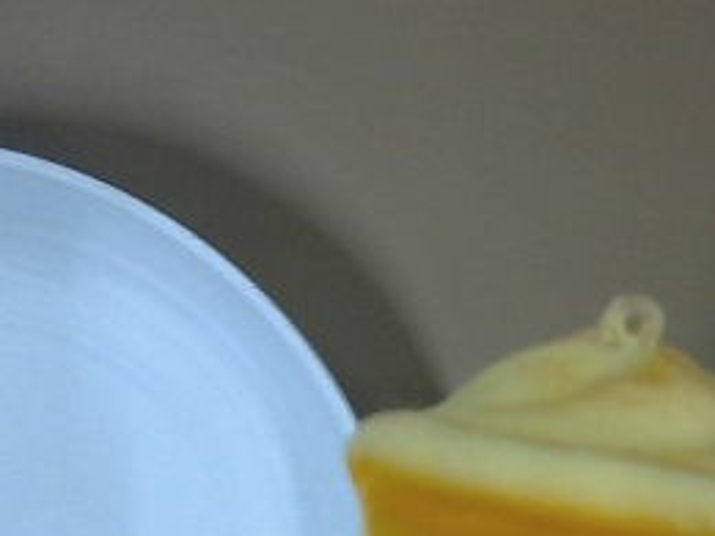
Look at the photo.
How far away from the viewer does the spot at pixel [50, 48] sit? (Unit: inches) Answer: around 11.6 in
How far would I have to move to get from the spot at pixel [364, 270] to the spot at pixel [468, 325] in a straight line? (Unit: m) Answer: around 0.027 m
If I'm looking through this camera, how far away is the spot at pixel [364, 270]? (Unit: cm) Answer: around 29.0 cm
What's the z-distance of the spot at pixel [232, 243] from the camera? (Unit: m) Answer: around 0.294 m
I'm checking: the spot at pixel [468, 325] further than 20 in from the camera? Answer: no
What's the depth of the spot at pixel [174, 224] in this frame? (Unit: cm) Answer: around 26.6 cm
